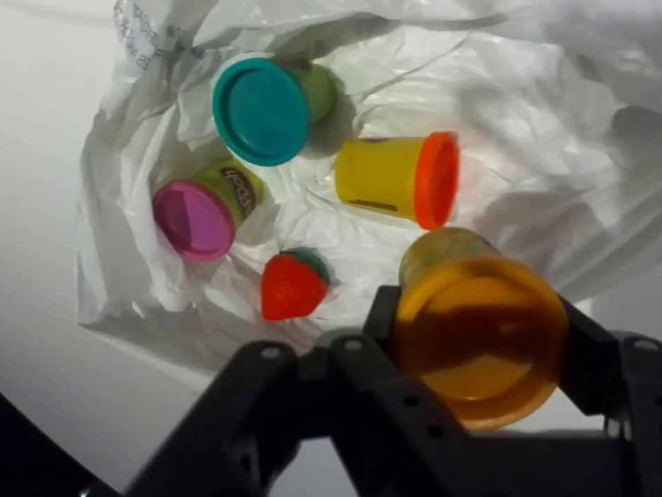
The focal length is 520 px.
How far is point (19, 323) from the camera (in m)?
0.53
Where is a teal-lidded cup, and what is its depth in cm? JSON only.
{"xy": [274, 96], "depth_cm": 24.6}
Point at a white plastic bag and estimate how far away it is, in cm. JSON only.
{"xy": [625, 96], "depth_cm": 23.6}
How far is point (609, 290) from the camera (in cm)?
30.6
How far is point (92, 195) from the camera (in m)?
0.26
